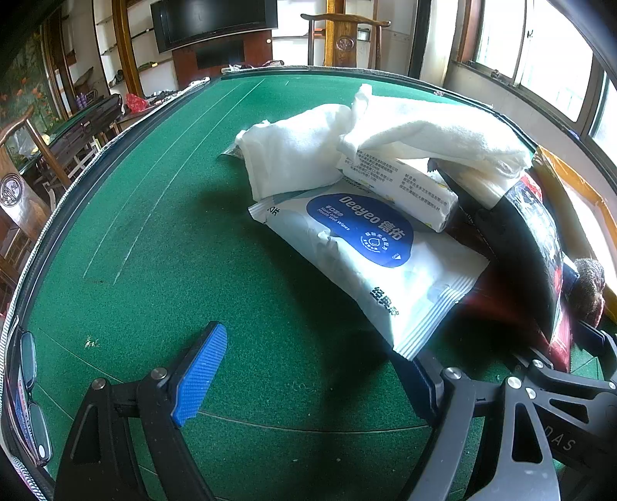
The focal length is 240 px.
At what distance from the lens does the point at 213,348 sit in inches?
3.78

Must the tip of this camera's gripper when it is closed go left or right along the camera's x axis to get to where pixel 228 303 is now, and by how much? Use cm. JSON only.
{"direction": "left", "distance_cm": 4.3}

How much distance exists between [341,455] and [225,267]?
4.83 inches

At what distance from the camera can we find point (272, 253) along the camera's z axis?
14.6 centimetres

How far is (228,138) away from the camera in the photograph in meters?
0.237

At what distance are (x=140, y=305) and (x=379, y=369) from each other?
0.145 meters

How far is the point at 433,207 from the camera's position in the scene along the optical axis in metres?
0.104

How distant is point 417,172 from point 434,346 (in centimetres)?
9.2

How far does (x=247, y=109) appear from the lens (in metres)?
0.294

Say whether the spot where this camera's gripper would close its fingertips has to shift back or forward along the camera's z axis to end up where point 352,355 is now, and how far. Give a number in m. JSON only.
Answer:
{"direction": "back", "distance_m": 0.020}

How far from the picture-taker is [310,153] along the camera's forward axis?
0.421ft

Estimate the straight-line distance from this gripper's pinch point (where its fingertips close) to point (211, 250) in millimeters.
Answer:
76

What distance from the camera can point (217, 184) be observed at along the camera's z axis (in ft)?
0.613

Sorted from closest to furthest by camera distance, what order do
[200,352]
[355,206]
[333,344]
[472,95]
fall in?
[200,352]
[333,344]
[355,206]
[472,95]

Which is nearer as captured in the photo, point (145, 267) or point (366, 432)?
point (366, 432)

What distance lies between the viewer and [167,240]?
0.153 m

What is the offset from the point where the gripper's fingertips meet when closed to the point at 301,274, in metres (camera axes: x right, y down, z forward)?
(-0.002, -0.027, 0.007)

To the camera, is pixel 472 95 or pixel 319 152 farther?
pixel 472 95

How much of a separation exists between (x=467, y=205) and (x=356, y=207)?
0.064 m

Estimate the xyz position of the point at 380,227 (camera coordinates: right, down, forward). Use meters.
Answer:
(0.040, -0.018, 0.122)

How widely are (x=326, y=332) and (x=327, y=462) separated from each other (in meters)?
0.067

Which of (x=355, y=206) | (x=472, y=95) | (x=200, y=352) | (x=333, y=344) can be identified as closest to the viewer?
(x=200, y=352)

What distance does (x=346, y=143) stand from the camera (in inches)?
3.78

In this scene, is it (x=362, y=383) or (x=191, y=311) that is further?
(x=191, y=311)

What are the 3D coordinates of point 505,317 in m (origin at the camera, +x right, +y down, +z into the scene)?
(0.105, 0.029, 0.090)

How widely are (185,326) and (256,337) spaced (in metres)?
0.042

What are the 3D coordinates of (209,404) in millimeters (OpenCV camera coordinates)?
(-47, 70, 95)
